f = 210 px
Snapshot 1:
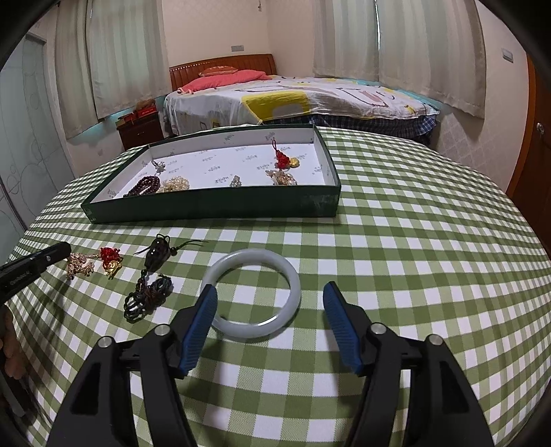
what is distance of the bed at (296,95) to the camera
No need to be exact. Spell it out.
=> fifty-four centimetres
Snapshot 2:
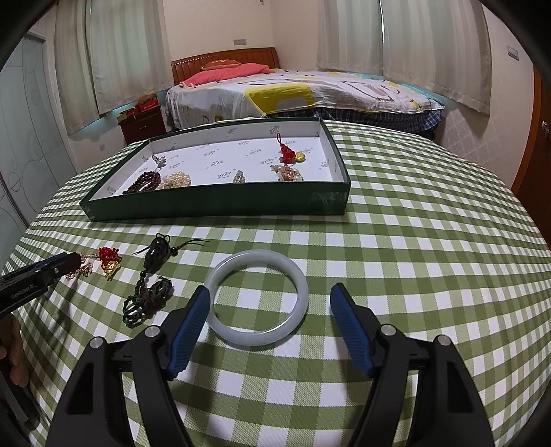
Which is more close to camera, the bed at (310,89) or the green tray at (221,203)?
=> the green tray
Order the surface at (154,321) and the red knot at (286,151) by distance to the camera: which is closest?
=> the surface at (154,321)
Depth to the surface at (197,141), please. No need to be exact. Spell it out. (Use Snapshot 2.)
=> thirty-four centimetres
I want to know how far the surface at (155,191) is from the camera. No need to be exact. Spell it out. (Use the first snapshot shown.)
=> twenty-five centimetres
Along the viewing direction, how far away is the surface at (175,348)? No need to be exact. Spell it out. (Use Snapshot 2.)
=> six centimetres
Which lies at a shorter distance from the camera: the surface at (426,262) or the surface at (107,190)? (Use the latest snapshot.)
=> the surface at (426,262)
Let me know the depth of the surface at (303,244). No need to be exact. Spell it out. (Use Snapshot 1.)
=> seventeen centimetres
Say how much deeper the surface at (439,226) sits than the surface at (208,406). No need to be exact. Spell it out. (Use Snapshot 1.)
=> nine centimetres
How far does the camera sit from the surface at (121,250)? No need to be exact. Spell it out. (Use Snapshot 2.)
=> eighteen centimetres
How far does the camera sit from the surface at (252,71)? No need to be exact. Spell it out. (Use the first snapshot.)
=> one hundred seventy-seven centimetres
